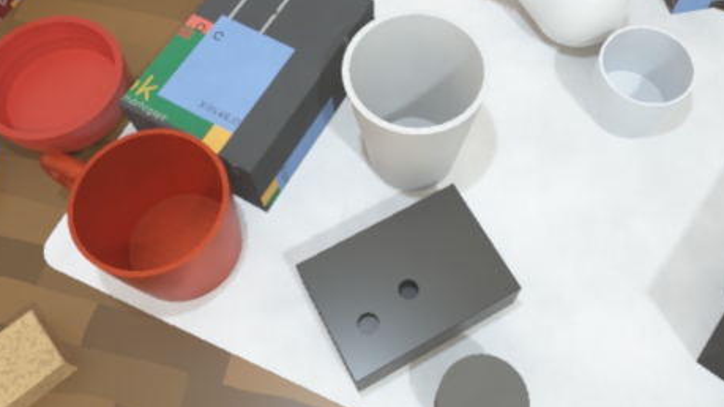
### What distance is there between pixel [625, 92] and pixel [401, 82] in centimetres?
14.0 centimeters

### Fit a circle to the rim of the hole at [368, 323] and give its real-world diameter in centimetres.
1.1 centimeters

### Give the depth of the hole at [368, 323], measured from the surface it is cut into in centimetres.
0.7 centimeters

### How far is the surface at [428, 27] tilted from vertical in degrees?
7 deg

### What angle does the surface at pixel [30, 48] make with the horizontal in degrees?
78 deg

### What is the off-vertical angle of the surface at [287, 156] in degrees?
0 deg

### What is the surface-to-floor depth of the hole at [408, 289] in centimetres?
1.2 centimeters

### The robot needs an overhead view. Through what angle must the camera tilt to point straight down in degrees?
23 deg

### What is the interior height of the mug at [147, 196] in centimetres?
6.2 centimeters

